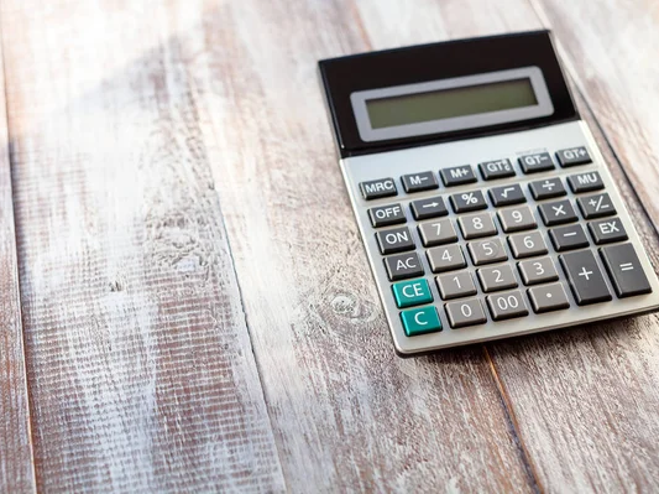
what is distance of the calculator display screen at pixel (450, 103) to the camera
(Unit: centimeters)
Around 57 cm.
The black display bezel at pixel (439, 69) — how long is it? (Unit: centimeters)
Around 12 cm.
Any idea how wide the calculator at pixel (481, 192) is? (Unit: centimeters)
Around 12 cm.
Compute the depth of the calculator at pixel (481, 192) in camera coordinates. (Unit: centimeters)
Around 54 cm.
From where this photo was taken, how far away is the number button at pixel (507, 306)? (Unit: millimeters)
Around 507 mm.
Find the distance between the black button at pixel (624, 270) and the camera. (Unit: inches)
Around 20 in.
